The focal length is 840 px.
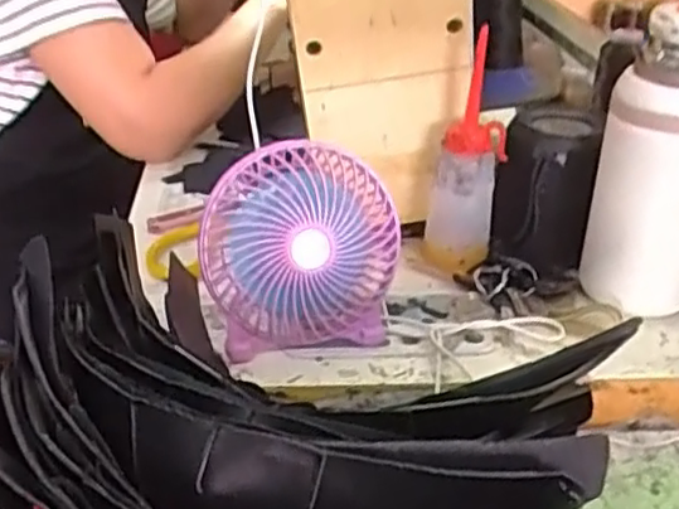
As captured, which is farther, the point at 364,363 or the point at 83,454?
the point at 364,363

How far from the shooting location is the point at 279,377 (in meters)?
0.544

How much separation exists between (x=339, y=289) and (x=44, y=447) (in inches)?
8.81

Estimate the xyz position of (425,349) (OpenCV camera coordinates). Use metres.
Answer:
(0.057, 0.064, 0.568)

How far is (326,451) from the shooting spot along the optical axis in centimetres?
33.9

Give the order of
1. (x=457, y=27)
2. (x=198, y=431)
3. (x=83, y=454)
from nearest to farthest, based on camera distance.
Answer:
(x=198, y=431) → (x=83, y=454) → (x=457, y=27)

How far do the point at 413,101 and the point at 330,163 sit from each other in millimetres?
142

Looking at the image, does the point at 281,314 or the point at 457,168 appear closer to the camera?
the point at 281,314

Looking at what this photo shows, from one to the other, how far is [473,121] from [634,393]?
0.230 metres

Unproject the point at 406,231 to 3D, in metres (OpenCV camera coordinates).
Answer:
(0.056, -0.020, 0.716)

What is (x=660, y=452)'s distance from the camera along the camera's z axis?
1.763 ft

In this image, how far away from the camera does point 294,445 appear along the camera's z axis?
1.118 ft

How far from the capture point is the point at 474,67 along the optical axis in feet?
2.070

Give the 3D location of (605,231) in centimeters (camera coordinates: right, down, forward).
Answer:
(19.2, -1.7, 61.9)

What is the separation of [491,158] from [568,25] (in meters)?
0.589

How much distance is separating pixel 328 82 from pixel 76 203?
1.293 ft

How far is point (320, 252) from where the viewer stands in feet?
1.753

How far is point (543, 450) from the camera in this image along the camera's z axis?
1.176ft

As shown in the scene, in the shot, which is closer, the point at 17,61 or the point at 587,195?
the point at 587,195

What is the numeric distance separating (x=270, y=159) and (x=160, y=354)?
171mm

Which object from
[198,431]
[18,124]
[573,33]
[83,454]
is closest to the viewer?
[198,431]

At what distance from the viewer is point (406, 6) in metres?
0.615

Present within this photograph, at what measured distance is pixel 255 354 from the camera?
552 mm
